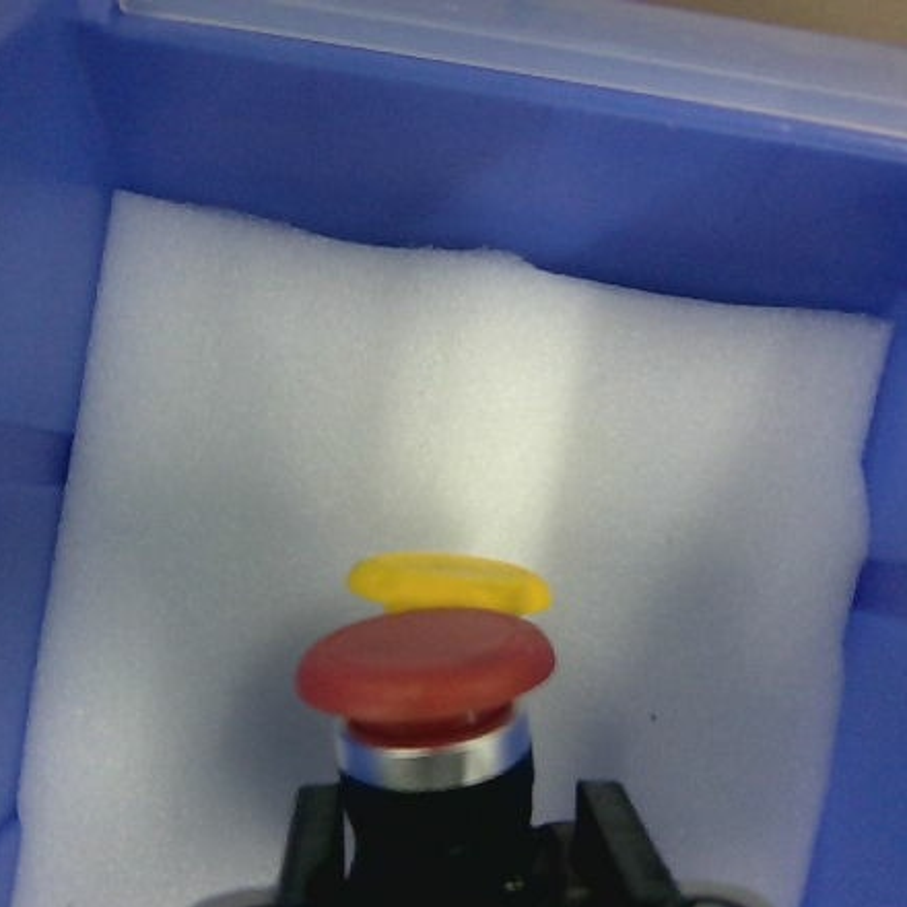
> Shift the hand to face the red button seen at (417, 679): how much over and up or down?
0.7 cm to the left and 2.9 cm up.
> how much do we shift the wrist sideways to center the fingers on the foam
2.9 cm to the left.
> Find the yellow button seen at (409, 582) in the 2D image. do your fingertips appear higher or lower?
Lower.
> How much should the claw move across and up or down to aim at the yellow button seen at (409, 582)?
0.8 cm to the left and 3.8 cm up.
